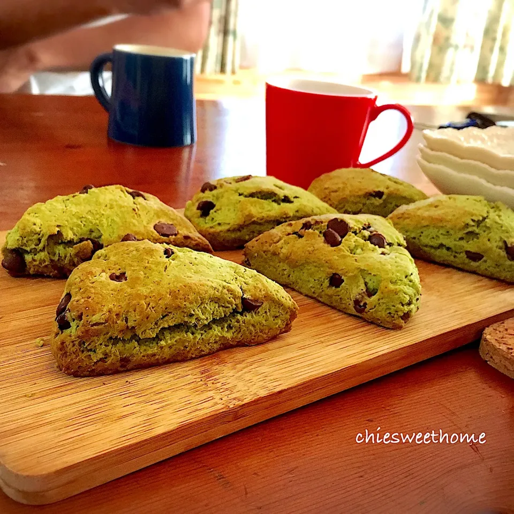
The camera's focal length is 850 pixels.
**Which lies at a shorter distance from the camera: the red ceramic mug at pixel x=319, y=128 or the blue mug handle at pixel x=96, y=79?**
The red ceramic mug, it seems.

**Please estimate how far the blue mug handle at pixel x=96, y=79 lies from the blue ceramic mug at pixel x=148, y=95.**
Close to 7.0 centimeters.

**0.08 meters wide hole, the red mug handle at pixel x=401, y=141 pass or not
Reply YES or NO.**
YES.

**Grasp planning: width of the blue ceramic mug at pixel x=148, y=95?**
Around 10.2 centimeters across.

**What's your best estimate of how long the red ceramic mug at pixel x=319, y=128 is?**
Probably 11.1 centimeters.

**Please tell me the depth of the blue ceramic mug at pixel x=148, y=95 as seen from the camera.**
Somewhere near 69.6 centimeters.

